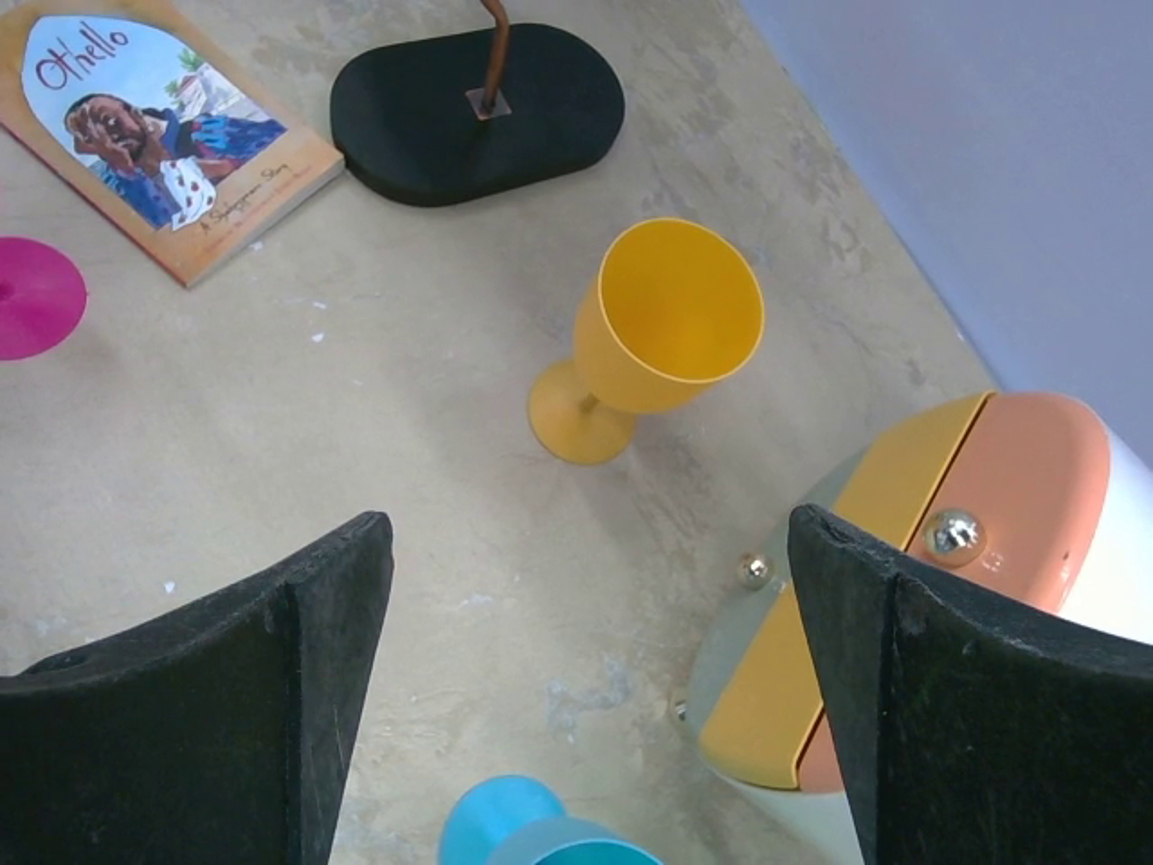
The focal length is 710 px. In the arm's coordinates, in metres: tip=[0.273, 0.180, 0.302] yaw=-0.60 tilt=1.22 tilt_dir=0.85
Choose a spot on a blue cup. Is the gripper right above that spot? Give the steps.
Blue cup: pixel (546, 837)
Going straight down, the gripper lands at: (438, 614)
Error right in the image: about 0.032 m
Error up in the image: about -0.093 m
Image right, in the arm's axes = (cos(yaw), sin(yaw)) = (cos(-0.60), sin(-0.60)) = (0.825, -0.565)
Image up, in the arm's axes = (-sin(yaw), cos(yaw)) = (0.565, 0.825)
Move = error right * image right + error up * image up = 0.032 * (0.825, -0.565) + (-0.093) * (0.565, 0.825) = (-0.026, -0.095) m
Target = tip + move = (0.273, 0.180) + (-0.026, -0.095) = (0.247, 0.085) m
Distance to move = sqrt((-0.026)^2 + (-0.095)^2) = 0.098 m
Lined up (within 0.02 m)? 0.098 >= 0.02, so no
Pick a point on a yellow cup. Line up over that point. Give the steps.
Yellow cup: pixel (671, 319)
Going straight down, the gripper lands at: (438, 614)
Error right in the image: about 0.104 m
Error up in the image: about 0.150 m
Image right, in the arm's axes = (cos(yaw), sin(yaw)) = (cos(-0.60), sin(-0.60)) = (0.825, -0.565)
Image up, in the arm's axes = (-sin(yaw), cos(yaw)) = (0.565, 0.825)
Move = error right * image right + error up * image up = 0.104 * (0.825, -0.565) + 0.150 * (0.565, 0.825) = (0.171, 0.065) m
Target = tip + move = (0.273, 0.180) + (0.171, 0.065) = (0.444, 0.245) m
Distance to move = sqrt(0.171^2 + 0.065^2) = 0.183 m
Lined up already (within 0.02 m)? 0.183 >= 0.02, so no
